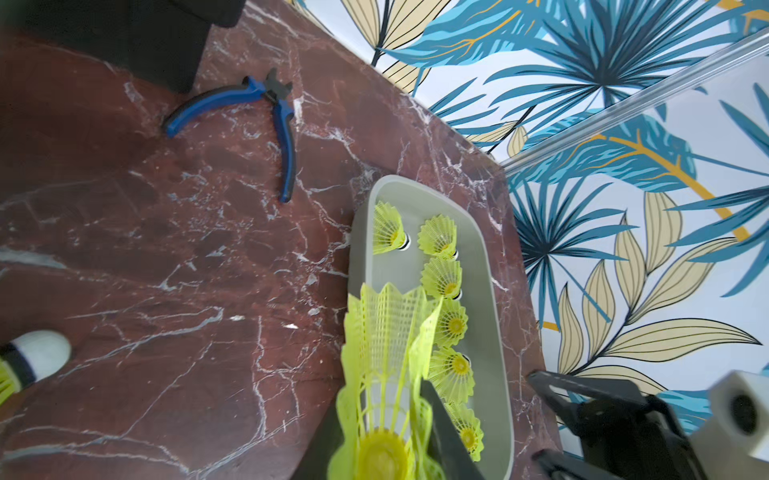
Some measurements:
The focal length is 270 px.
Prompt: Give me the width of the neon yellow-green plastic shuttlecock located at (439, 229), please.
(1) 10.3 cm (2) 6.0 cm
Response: (2) 6.0 cm

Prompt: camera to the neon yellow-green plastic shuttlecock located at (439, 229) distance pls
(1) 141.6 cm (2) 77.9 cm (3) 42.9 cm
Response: (3) 42.9 cm

